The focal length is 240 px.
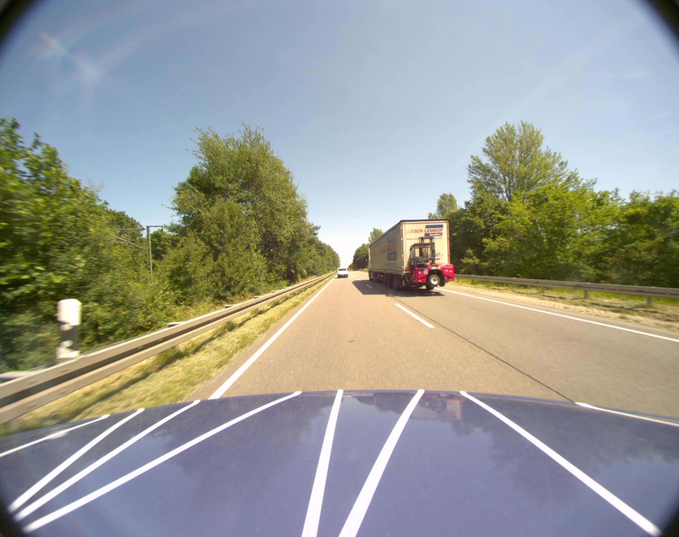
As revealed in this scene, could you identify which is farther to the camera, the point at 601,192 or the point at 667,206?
the point at 601,192

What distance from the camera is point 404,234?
476 inches

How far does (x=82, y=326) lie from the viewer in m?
4.50

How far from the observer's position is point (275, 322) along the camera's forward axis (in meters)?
7.57

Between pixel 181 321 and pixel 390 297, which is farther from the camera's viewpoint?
pixel 390 297

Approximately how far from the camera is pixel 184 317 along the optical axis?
7.43 metres

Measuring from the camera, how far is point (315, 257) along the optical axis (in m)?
52.1

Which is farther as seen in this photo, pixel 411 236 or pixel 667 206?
pixel 667 206

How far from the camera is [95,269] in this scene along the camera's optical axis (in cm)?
493

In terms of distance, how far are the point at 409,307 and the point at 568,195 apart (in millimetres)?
14062

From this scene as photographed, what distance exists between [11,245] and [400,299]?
11620mm

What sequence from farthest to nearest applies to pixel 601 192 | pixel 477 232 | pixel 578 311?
pixel 477 232
pixel 601 192
pixel 578 311

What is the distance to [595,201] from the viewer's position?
15659 mm

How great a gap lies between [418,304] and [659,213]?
1388 cm

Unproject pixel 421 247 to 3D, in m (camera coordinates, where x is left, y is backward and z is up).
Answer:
(-3.65, -10.78, 1.07)

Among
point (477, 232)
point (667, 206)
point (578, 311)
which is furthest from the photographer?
point (477, 232)

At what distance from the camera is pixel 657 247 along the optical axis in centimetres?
1144

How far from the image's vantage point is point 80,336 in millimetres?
4275

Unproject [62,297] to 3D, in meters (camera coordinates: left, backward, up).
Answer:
(5.12, -4.39, -0.49)

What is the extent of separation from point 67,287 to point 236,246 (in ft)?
31.0

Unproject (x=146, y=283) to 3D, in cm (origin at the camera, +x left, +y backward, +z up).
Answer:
(663, -813, -40)

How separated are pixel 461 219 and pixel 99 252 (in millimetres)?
12231

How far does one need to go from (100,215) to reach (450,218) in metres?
12.0
